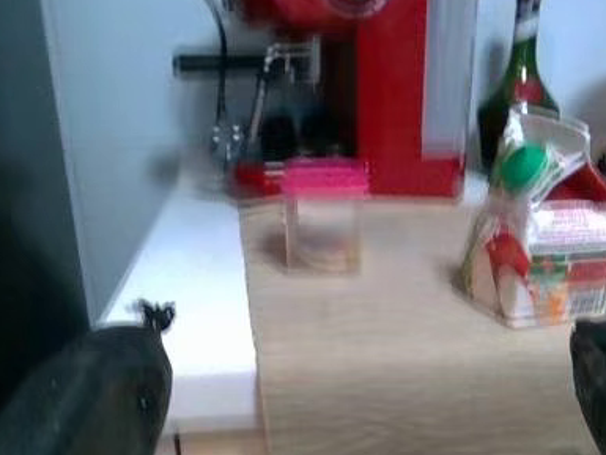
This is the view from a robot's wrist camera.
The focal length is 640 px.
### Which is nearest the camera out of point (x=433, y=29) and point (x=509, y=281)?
Point (x=509, y=281).

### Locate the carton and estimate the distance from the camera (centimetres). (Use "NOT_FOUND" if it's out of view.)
(x=540, y=246), 35.1 cm

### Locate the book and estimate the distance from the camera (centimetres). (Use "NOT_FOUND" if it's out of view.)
NOT_FOUND

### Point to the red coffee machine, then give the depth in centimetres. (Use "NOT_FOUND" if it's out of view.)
(x=353, y=54), 65.8 cm

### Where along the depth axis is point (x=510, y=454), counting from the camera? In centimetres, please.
Approx. 37.7 cm.

